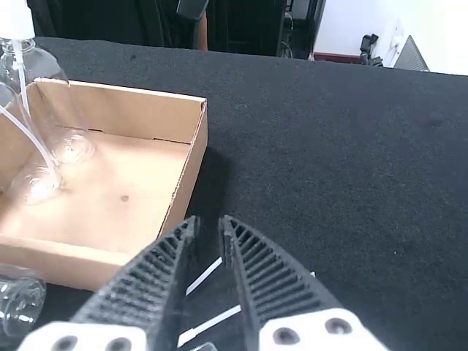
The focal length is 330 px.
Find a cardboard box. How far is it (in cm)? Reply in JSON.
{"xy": [124, 197], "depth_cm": 25.8}
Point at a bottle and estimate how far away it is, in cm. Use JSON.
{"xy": [26, 65], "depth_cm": 22.3}
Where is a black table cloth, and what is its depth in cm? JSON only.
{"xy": [340, 159], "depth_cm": 29.1}
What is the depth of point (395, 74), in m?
0.378
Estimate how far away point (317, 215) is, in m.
0.254
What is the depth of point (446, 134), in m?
0.310
